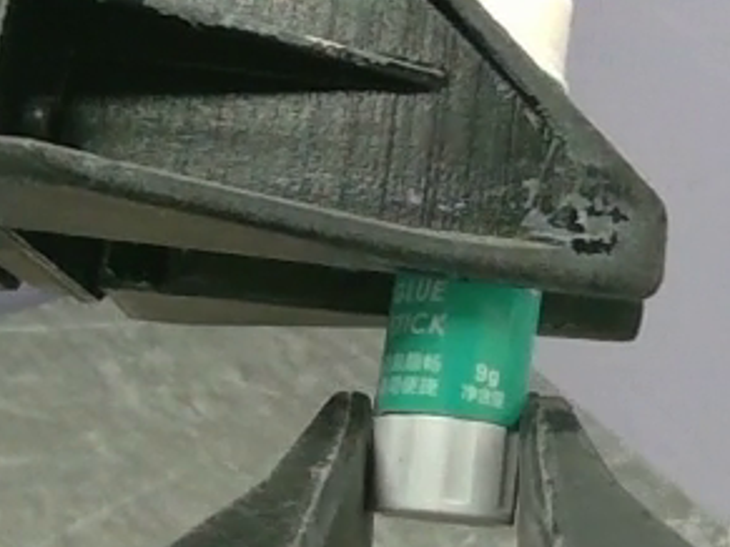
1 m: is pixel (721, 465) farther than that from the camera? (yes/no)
no
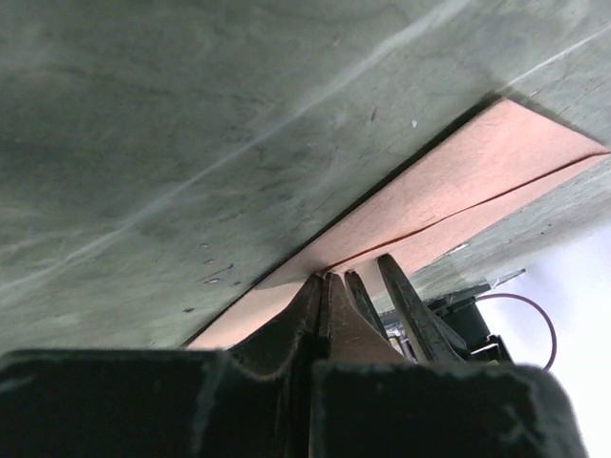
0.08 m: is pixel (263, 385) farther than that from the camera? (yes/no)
no
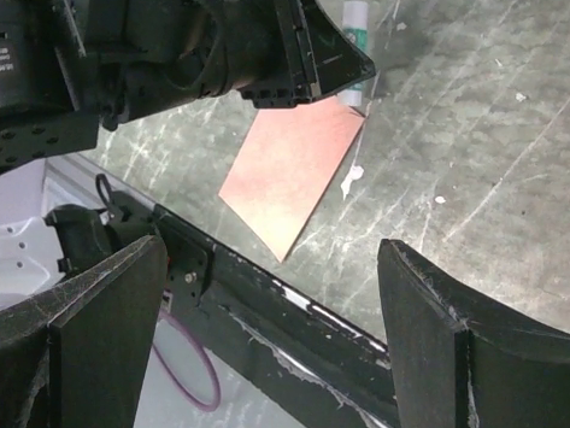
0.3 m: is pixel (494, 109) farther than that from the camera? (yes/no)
yes
